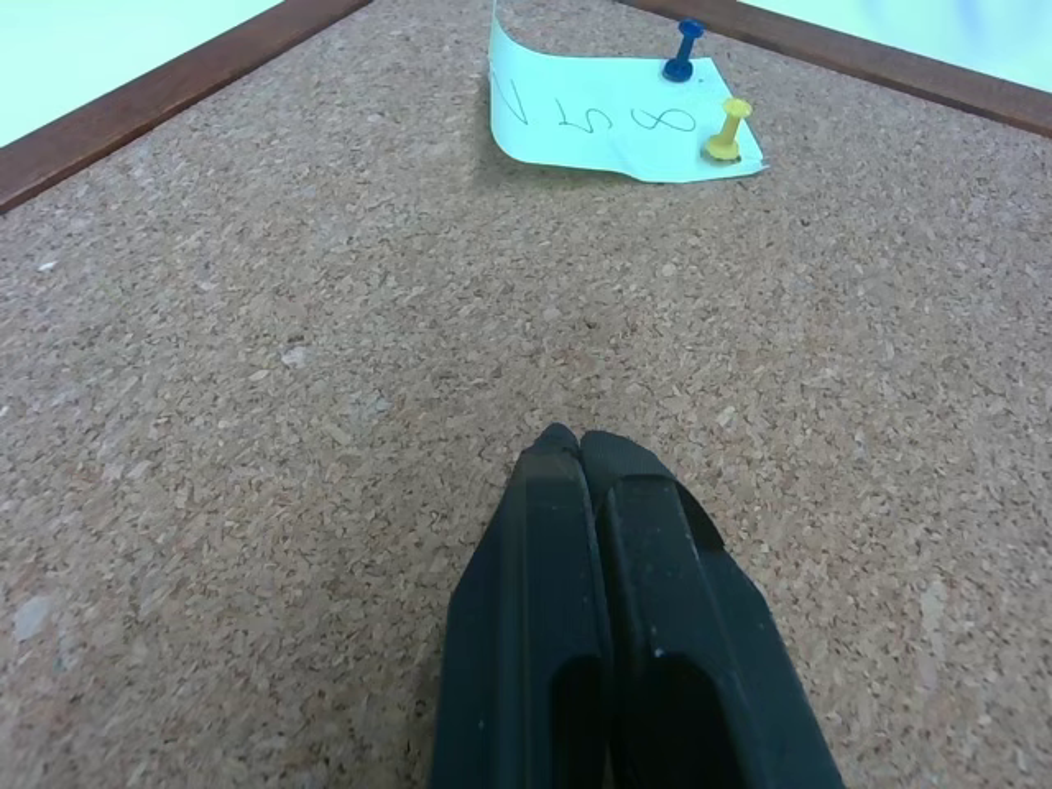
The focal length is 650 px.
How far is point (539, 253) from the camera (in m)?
0.13
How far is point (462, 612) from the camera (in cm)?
6.9
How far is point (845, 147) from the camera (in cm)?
15.9
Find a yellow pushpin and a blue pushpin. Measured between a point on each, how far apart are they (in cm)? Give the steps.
Yellow pushpin: at (724, 135), depth ≈ 14.9 cm
Blue pushpin: at (682, 50), depth ≈ 16.7 cm
Gap in the image plane ≈ 3.0 cm
Depth gap = 16.7 − 14.9 = 1.8 cm
Straight-line distance = √(gap in the image plane² + depth gap²) = √(3.0² + 1.8²) = 3.5 cm
